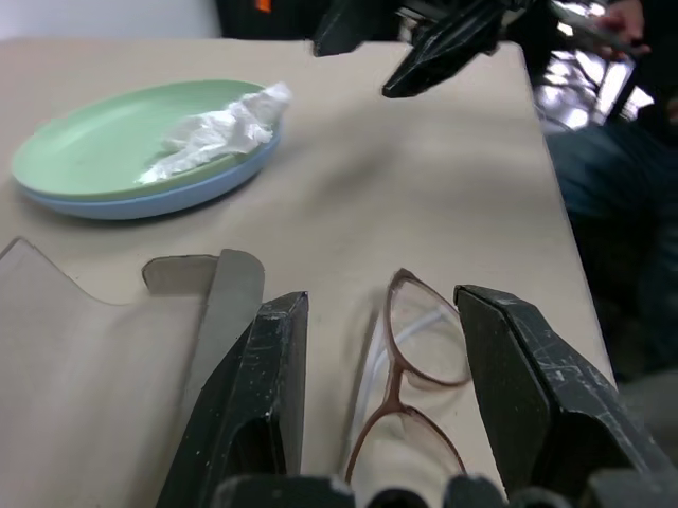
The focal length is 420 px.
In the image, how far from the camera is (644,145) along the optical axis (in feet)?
2.843

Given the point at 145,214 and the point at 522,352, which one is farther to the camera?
the point at 145,214

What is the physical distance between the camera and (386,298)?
0.689 ft

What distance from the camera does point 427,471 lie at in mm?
150

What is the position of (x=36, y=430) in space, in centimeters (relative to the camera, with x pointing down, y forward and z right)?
(7.0, 16.5, -12.2)

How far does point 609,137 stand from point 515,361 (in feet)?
3.475

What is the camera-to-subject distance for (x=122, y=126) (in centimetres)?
37.1

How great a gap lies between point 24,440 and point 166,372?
0.189ft

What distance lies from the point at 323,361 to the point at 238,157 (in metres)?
0.160

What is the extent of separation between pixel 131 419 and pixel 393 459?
0.104m

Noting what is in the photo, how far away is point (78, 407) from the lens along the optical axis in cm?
17.0

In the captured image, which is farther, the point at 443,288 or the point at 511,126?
the point at 511,126

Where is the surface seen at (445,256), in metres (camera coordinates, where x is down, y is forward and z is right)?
(0.000, 0.232, 0.059)

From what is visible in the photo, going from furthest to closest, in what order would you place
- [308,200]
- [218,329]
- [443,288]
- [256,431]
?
[308,200], [443,288], [218,329], [256,431]

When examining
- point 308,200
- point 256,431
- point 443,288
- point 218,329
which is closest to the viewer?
point 256,431

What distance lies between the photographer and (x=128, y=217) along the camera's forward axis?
10.21 inches

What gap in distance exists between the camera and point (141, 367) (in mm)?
182

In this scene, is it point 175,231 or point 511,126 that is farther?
point 511,126

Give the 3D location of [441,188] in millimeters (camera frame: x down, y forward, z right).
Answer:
(-46, 281, 69)

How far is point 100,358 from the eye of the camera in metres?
0.186

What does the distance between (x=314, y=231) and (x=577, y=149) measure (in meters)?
0.905

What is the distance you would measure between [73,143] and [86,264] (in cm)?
17.3

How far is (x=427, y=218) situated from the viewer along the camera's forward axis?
0.257 m
